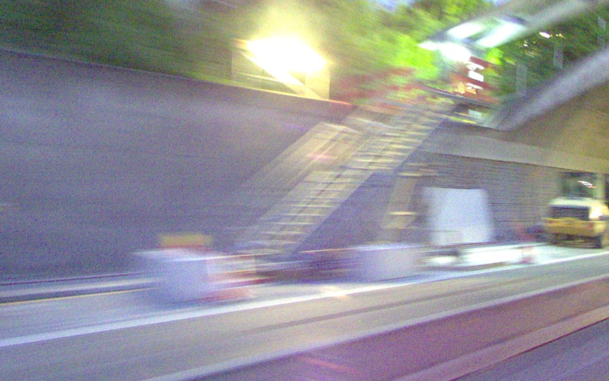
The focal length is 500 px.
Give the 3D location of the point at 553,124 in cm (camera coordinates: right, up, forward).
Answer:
(1007, 255, 2022)

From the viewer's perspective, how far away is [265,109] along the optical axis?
462 inches

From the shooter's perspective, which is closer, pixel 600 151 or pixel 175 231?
pixel 175 231

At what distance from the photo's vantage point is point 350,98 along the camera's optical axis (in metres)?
15.8

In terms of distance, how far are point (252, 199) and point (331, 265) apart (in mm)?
3175

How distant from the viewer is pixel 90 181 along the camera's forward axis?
373 inches

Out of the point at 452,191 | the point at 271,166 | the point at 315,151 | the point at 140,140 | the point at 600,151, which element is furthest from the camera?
the point at 600,151

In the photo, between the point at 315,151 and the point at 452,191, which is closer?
the point at 315,151

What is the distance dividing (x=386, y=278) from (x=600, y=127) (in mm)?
18499

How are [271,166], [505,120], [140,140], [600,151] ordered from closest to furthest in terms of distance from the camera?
[140,140]
[271,166]
[505,120]
[600,151]

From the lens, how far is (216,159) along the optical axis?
11.2 meters

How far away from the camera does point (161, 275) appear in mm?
7989

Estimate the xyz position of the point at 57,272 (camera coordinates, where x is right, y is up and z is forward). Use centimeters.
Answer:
(-435, -139, 875)

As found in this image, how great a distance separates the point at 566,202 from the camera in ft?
58.6

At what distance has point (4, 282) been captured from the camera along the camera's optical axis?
310 inches

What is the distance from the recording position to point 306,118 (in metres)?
12.6

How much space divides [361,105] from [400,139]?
1701 millimetres

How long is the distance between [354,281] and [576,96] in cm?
1514

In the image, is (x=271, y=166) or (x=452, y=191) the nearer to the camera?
(x=271, y=166)

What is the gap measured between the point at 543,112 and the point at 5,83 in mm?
17892

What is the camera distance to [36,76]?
863cm

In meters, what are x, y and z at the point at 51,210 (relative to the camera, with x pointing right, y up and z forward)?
(-4.56, -0.34, 8.99)

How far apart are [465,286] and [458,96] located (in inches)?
212
